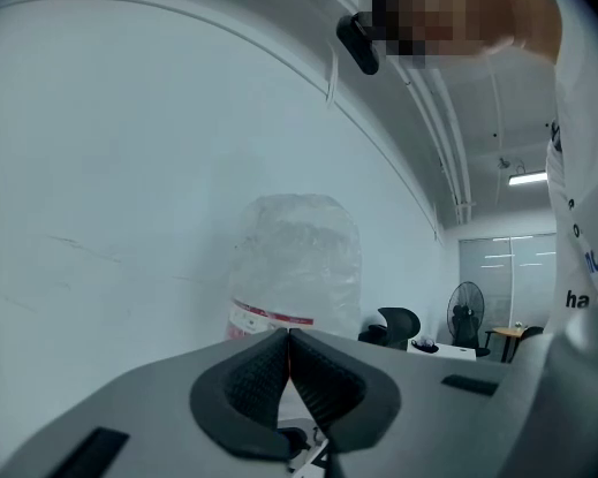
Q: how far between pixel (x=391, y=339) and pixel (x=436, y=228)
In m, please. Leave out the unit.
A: 2.524
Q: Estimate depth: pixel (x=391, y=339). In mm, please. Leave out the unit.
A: 608
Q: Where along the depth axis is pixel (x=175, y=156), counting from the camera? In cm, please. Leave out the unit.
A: 31.4
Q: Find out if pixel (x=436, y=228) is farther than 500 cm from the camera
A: No
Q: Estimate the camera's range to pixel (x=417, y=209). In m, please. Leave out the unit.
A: 1.585
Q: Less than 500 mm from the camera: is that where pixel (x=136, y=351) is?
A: Yes
